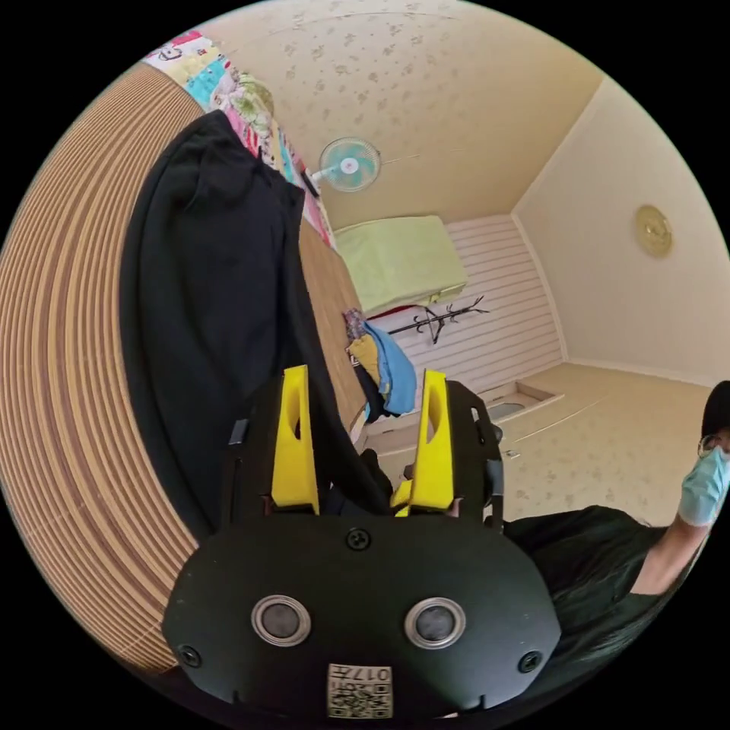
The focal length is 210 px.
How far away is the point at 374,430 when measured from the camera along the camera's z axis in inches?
114.21

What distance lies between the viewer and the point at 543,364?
7.544ft

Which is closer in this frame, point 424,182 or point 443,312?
point 424,182

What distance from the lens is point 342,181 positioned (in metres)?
0.89

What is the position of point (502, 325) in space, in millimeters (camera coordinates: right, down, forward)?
(1665, -589, 2339)

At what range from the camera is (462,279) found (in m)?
1.95

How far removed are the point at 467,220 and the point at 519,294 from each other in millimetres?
1173

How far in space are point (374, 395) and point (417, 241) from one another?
1.84 m

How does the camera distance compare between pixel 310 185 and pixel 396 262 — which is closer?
pixel 310 185

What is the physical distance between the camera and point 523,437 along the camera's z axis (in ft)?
3.88

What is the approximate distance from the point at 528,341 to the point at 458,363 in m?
1.02

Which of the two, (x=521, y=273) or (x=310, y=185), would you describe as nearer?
(x=310, y=185)

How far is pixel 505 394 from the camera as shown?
7.923 feet

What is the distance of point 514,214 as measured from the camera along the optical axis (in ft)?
6.65

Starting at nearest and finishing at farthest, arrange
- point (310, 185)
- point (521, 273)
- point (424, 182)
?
point (310, 185) < point (424, 182) < point (521, 273)

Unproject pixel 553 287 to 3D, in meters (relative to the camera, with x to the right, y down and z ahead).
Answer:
(2.382, -1.109, 2.020)

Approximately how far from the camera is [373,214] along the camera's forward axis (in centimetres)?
172.9

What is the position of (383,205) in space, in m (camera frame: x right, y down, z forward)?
(0.136, -1.534, 1.618)

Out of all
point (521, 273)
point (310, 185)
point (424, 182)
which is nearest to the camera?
point (310, 185)

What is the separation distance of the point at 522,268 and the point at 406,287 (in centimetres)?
178.2

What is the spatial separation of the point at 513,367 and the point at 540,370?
1.440ft

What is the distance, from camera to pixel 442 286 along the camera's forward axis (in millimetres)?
1949

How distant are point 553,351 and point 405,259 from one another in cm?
232.3
